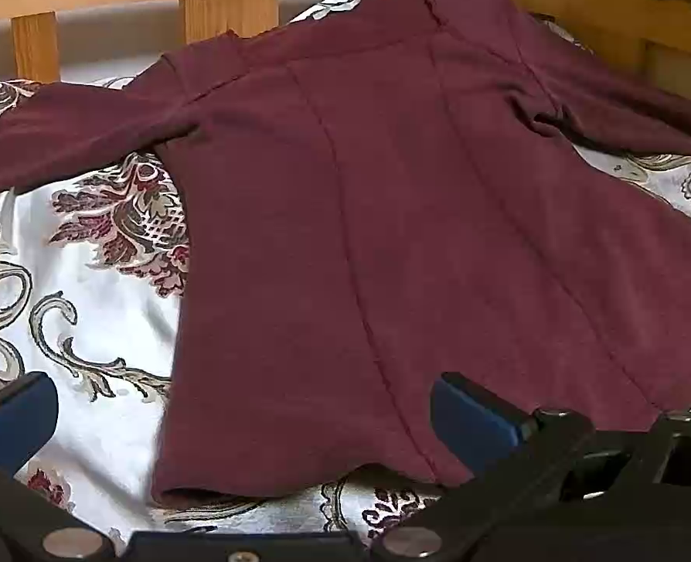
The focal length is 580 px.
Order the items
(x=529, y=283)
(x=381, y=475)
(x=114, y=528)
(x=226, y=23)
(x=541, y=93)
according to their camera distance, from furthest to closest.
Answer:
(x=226, y=23)
(x=541, y=93)
(x=529, y=283)
(x=381, y=475)
(x=114, y=528)

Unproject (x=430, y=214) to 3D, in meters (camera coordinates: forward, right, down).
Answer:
(0.409, 0.062, -0.046)

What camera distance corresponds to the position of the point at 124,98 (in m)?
0.452

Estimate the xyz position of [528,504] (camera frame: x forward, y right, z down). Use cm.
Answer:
(7.4, 2.7, 3.1)

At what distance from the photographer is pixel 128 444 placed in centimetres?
25.4

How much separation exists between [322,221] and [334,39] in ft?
0.803

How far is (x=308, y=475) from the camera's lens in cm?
24.2

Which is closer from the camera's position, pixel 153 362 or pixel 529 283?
pixel 153 362

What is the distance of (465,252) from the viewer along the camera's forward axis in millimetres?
382

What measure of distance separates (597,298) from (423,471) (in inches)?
6.77

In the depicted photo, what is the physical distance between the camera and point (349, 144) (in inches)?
17.68

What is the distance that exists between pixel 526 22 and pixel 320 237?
366mm

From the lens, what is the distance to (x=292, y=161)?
42.6cm

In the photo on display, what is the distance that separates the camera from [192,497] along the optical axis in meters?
0.234

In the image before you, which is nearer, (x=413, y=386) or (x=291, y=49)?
(x=413, y=386)

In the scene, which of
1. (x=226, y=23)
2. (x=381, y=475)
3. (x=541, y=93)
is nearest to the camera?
(x=381, y=475)

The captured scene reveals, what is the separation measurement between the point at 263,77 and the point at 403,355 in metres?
0.303

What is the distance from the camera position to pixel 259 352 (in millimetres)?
312

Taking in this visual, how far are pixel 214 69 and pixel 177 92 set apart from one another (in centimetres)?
5.0

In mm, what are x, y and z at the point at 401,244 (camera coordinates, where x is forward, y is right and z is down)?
(387, 38, -24)

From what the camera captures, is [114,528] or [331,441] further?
[331,441]

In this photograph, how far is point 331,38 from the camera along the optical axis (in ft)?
1.772

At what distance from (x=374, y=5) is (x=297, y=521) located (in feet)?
1.682
